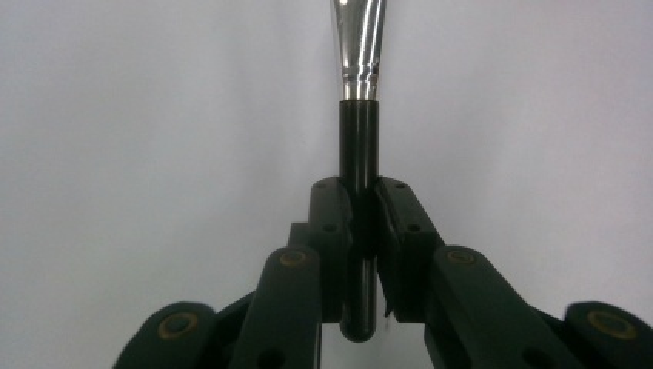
distance from camera to the brush at 359,154? I need it in millimeters.
88 mm
What's the range from the camera to the surface at 461,123? I need it in millimeters.
148 mm
From the camera, how far is the surface at 399,154? I need it in millimeters.
143 mm
What's the 3D distance the surface at 461,123 to the brush at 359,154? I need it in millimeters.
81 mm
Say the depth of the surface at 142,51. I need it in millimeters.
134 mm
